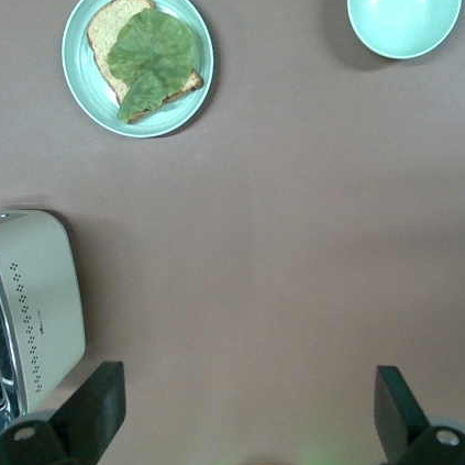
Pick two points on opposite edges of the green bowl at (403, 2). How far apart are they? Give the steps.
Physical span ≈ 13.4 cm
Opposite edges: (347, 9), (460, 9)
Apparent span = 460 − 347 = 113 px
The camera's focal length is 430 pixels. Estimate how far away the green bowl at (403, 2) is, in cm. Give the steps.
Distance from the camera = focal length × physical span / apparent span = 430 × 13.4 / 113 = 51.0 cm
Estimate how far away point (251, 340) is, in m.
0.66
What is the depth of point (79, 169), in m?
0.61
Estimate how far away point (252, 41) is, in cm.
56.7
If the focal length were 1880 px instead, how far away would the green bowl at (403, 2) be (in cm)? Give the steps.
Distance from the camera = focal length × physical span / apparent span = 1880 × 13.4 / 113 = 222.9 cm
